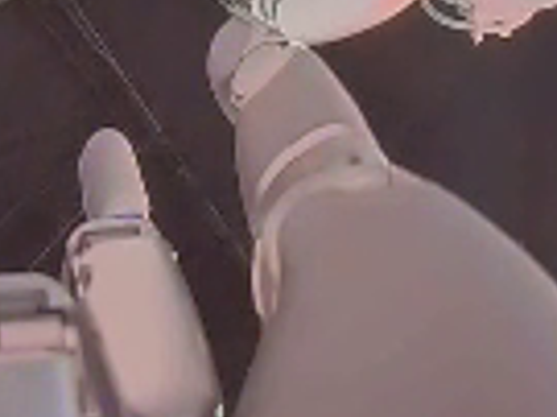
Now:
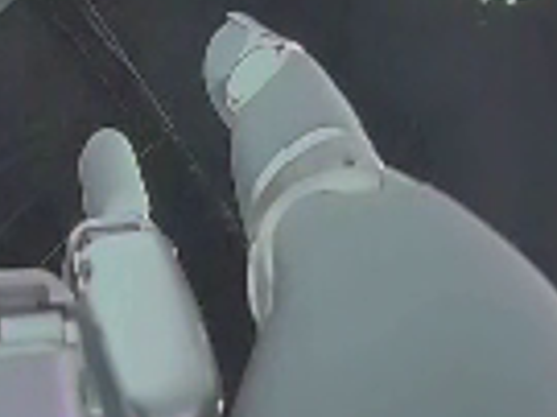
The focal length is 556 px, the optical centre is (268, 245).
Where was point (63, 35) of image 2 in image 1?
[51, 38]
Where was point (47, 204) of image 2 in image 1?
[37, 208]
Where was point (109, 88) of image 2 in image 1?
[98, 92]
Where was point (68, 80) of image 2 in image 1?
[56, 84]
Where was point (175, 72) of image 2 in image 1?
[167, 73]
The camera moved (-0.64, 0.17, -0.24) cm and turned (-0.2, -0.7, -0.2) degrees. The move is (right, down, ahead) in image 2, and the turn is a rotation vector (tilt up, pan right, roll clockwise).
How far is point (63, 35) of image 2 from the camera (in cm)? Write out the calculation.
In image 1: (51, 38)
Lens distortion: too large to triangulate
Estimated depth ≈ 97.1 cm
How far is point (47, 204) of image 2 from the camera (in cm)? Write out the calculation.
In image 1: (37, 208)
Lens distortion: too large to triangulate
Estimated depth ≈ 82.5 cm
